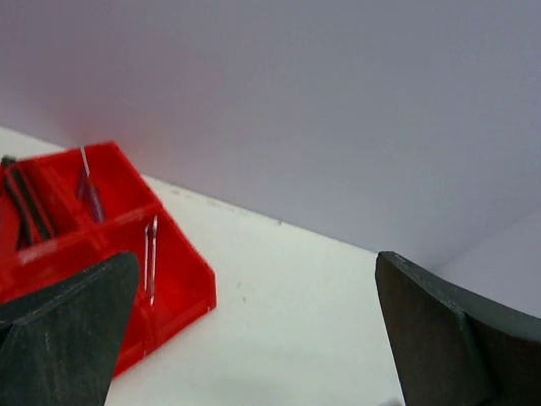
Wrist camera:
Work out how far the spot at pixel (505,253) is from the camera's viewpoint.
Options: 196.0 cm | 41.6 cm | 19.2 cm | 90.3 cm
90.3 cm
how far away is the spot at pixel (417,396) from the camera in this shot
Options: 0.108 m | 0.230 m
0.108 m
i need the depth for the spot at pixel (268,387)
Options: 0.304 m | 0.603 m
0.603 m
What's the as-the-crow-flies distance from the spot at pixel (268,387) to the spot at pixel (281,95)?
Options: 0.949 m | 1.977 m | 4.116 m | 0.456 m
0.456 m
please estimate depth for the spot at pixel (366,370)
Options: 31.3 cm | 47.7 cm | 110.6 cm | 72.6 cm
72.6 cm
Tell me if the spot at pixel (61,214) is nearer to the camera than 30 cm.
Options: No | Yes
No
